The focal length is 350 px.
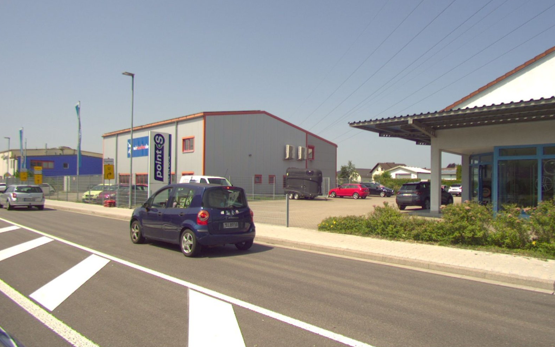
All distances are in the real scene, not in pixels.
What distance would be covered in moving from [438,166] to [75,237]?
1315 cm

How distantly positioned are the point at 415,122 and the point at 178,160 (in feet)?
83.0

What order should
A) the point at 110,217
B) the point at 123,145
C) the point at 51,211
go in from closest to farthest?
the point at 110,217, the point at 51,211, the point at 123,145

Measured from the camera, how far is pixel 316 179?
30.7m

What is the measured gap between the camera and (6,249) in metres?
8.20

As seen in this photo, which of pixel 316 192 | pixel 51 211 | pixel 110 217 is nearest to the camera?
pixel 110 217

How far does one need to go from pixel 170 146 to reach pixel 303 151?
63.5 feet

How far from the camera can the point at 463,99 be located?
13374mm

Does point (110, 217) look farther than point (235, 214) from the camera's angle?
Yes

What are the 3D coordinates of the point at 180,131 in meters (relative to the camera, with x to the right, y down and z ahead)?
(-9.00, -3.78, 33.40)

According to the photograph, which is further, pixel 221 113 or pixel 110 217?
pixel 221 113

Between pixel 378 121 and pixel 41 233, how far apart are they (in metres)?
11.9

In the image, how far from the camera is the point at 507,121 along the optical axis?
40.4 feet

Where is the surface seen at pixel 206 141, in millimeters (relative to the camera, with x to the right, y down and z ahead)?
(-6150, -2737, 30929)

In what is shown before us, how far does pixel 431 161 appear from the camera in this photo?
14.3m

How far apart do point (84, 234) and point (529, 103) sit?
1385cm

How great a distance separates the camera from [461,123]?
12872 millimetres

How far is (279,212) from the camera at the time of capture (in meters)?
7.23

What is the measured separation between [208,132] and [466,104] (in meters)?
22.2

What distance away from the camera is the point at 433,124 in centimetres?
1345

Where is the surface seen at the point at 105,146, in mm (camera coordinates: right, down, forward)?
(-21809, -3418, 46041)

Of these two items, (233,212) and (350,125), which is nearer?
(233,212)

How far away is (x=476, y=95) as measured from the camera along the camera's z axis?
43.3 ft
